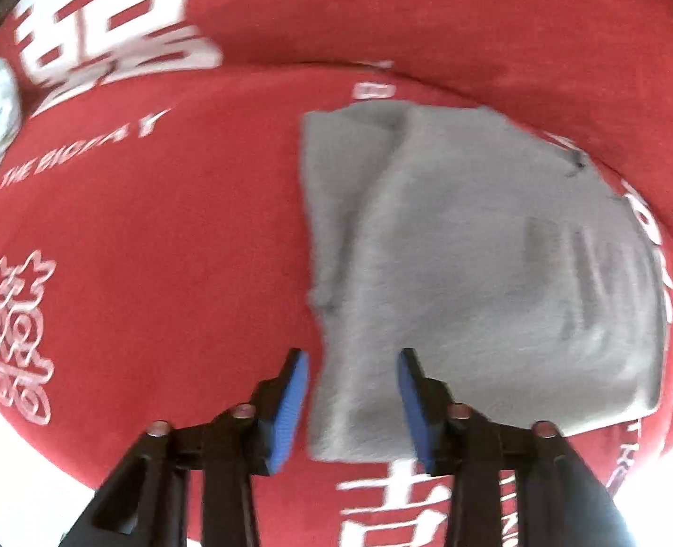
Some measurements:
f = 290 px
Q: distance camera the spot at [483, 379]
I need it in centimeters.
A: About 16.5 centimeters from the camera.
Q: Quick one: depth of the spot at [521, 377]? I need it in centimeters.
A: It's about 16.7 centimeters away.
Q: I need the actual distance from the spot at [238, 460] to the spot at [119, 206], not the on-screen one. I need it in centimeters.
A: Estimated: 24.2 centimeters.
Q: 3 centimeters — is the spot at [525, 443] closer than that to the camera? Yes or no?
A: No
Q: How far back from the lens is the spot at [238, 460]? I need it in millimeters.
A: Close to 56 millimeters.
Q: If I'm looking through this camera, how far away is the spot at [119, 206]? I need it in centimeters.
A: It's 19.9 centimeters away.
